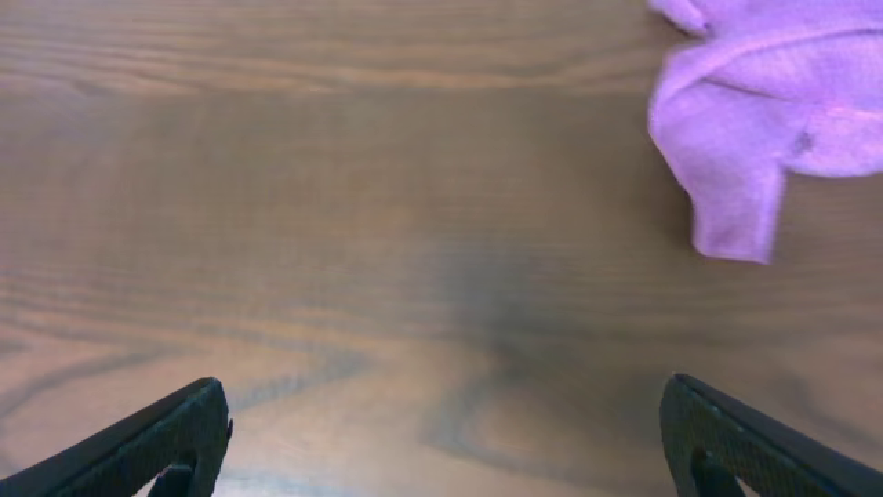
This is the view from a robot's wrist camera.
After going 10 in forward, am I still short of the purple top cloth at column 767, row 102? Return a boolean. False
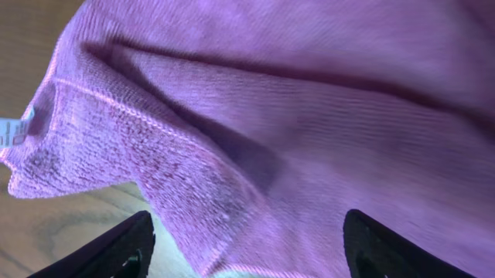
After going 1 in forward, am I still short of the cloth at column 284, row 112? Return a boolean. True
